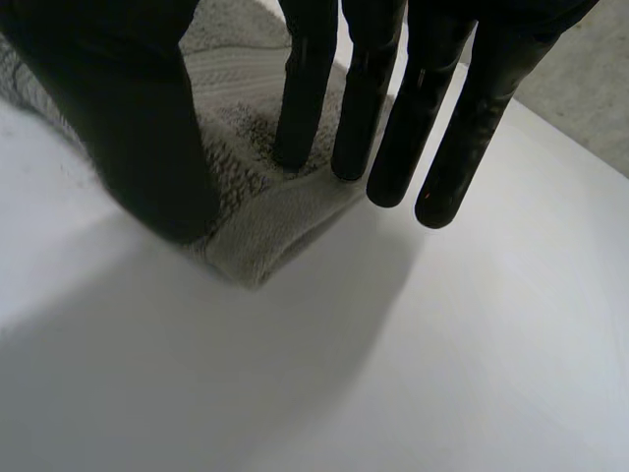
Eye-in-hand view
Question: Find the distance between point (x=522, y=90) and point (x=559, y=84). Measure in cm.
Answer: ~4.7 cm

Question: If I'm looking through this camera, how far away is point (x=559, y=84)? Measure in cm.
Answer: ~54.1 cm

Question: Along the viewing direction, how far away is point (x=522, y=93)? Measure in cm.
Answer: ~56.7 cm

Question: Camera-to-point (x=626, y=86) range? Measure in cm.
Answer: ~51.0 cm

